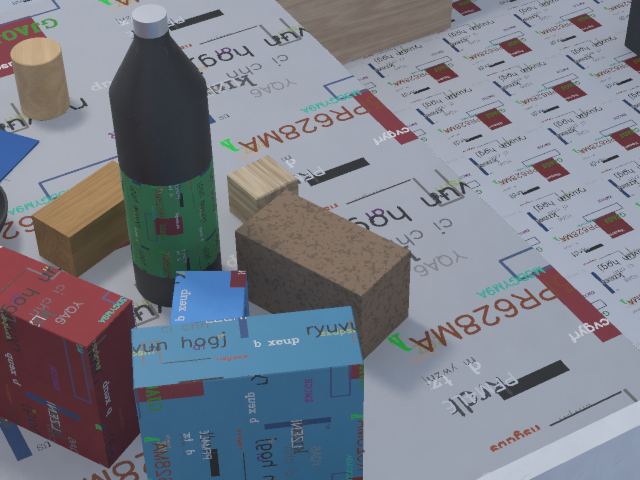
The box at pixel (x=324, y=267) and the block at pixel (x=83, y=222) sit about 1 ft from each other.
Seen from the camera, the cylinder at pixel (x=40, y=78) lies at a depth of 5 ft.
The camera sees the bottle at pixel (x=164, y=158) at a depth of 4 ft.
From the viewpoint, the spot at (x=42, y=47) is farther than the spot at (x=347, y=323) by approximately 2 ft.
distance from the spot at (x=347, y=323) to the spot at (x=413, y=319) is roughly 1 ft
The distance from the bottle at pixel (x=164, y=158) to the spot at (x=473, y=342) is 1 ft.
